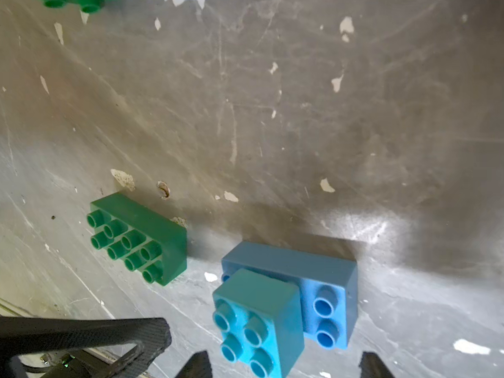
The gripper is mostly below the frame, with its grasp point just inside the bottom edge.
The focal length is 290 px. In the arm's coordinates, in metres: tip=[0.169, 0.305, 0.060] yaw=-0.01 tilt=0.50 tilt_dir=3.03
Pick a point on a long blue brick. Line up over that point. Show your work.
Long blue brick: at (325, 277)
Spot straight below the gripper: (316, 306)
Error right in the picture ≈ 0.001 m
Error up in the picture ≈ 0.009 m
Picture right, in the arm's axes = (cos(yaw), sin(yaw)) = (cos(-0.01), sin(-0.01)) = (1.000, -0.010)
Picture up, in the arm's axes = (-sin(yaw), cos(yaw)) = (0.010, 1.000)
Move = error right · picture right + error up · picture up = 0.001 · (1.000, -0.010) + 0.009 · (0.010, 1.000) = (0.001, 0.009) m
Goal = tip + move = (0.169, 0.305) + (0.001, 0.009) = (0.170, 0.314) m
Distance to move = √(0.001² + 0.009²) = 0.009 m
Lined up before the move (within 0.02 m)? 0.009 < 0.02, so yes
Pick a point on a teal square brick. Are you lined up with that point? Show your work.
Teal square brick: at (257, 303)
Spot straight below the gripper: (316, 306)
Error right in the picture ≈ -0.018 m
Error up in the picture ≈ 0.006 m
Picture right, in the arm's axes = (cos(yaw), sin(yaw)) = (cos(-0.01), sin(-0.01)) = (1.000, -0.010)
Picture up, in the arm's axes = (-sin(yaw), cos(yaw)) = (0.010, 1.000)
Move = error right · picture right + error up · picture up = -0.018 · (1.000, -0.010) + 0.006 · (0.010, 1.000) = (-0.018, 0.006) m
Goal = tip + move = (0.169, 0.305) + (-0.018, 0.006) = (0.151, 0.311) m
Distance to move = √((-0.018)² + 0.006²) = 0.019 m
Lined up (within 0.02 m)? 0.019 < 0.02, so yes
